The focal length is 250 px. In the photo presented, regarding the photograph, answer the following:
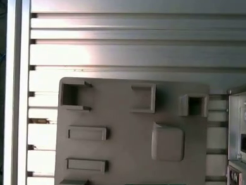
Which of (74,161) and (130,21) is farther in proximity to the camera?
(130,21)

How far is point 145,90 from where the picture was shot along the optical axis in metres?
0.35

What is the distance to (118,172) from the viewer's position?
35.7cm

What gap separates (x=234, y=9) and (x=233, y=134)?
18.3 centimetres

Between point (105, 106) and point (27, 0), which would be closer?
point (105, 106)

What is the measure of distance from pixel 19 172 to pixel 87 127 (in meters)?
0.13

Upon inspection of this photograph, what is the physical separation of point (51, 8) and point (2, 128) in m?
1.02

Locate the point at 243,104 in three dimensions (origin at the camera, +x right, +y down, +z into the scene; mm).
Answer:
(164, 17, 331)

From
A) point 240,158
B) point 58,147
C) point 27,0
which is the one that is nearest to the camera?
point 240,158

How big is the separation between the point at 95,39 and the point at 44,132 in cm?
15.8

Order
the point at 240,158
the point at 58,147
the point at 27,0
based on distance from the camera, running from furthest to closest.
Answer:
1. the point at 27,0
2. the point at 58,147
3. the point at 240,158

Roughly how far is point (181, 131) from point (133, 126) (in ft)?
0.48

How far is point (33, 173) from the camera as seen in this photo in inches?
14.92

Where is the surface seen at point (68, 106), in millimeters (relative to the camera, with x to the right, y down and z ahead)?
(-71, 18, 332)

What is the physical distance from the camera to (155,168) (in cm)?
35.3

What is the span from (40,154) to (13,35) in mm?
185

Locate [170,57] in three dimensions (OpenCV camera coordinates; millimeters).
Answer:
(70, -52, 369)

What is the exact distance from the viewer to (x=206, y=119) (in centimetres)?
35.2

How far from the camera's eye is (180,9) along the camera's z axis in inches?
14.70

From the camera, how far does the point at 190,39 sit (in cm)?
36.9

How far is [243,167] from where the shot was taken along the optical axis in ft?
0.98

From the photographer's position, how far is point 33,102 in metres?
0.38

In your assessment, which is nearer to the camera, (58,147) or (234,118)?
(234,118)
